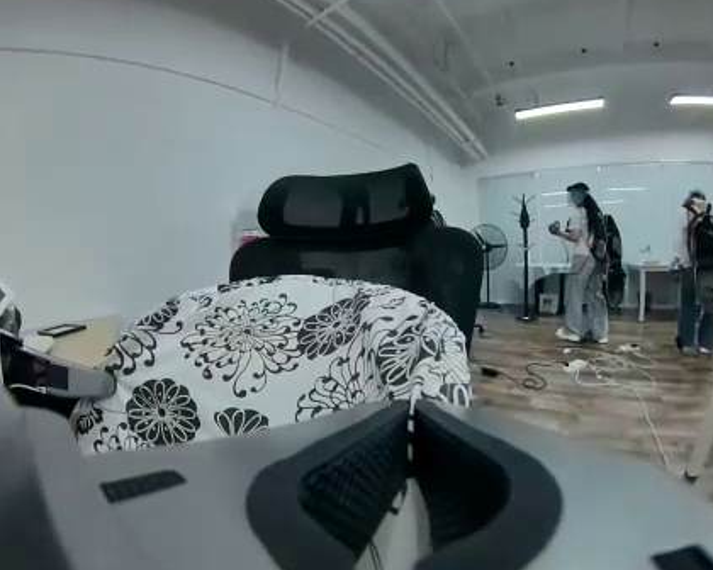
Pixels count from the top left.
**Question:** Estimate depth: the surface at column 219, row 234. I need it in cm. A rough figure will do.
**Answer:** 138 cm.

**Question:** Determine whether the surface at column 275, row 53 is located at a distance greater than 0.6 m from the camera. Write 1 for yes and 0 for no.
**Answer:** 1

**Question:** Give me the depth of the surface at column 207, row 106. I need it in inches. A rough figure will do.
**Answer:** 46 in.

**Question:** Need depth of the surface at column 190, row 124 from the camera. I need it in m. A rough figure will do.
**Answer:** 1.15 m.

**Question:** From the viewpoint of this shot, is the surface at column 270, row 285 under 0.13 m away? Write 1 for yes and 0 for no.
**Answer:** 0

